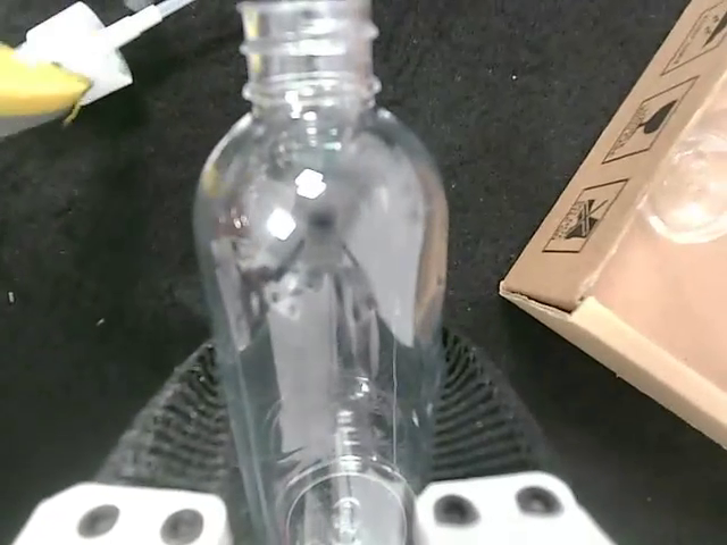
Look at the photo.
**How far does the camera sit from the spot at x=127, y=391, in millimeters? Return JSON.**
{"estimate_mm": 159}

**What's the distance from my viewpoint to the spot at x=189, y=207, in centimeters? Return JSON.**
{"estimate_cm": 15.4}

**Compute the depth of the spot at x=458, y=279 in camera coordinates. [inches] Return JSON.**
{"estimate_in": 6.3}

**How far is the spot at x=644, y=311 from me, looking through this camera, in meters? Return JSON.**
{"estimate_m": 0.161}

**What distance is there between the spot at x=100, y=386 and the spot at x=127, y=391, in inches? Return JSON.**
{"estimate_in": 0.3}

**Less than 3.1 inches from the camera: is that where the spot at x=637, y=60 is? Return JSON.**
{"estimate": false}

